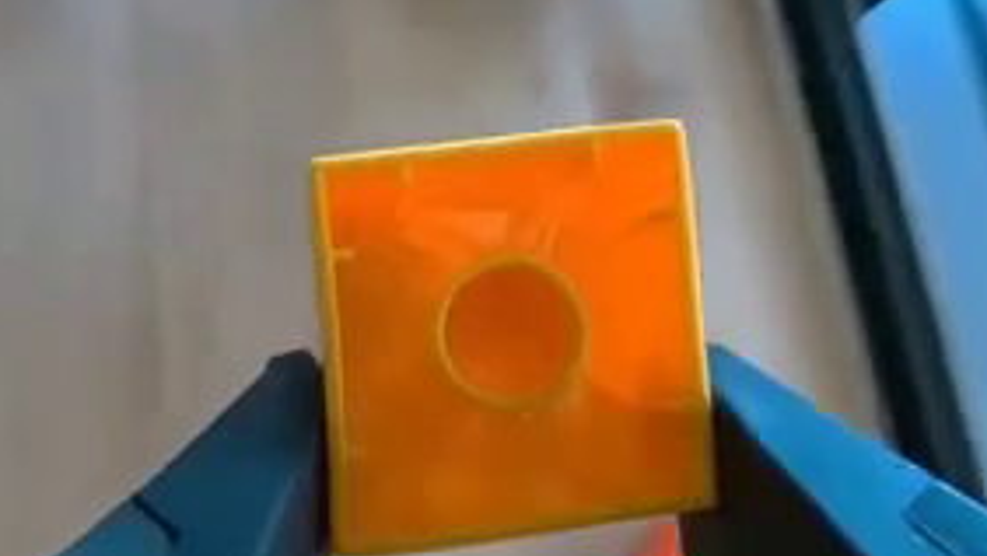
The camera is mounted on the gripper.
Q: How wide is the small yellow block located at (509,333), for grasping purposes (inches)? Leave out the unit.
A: 1.2
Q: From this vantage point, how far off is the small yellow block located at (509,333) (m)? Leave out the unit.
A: 0.090
